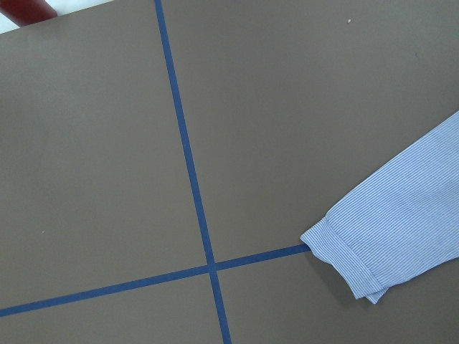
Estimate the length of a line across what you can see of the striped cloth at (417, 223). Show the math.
Real size ~ 13.3 cm
Opposite edges: (376, 171), (446, 261)
Apparent size = sqrt((446 - 376)**2 + (261 - 171)**2) = 114 px
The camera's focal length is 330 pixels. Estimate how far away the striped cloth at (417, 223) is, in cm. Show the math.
Distance = focal length * real size / apparent size = 330 * 13.3 / 114 = 38.5 cm
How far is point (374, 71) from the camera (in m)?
0.437
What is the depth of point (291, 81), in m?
0.447
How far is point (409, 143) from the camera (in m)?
0.424
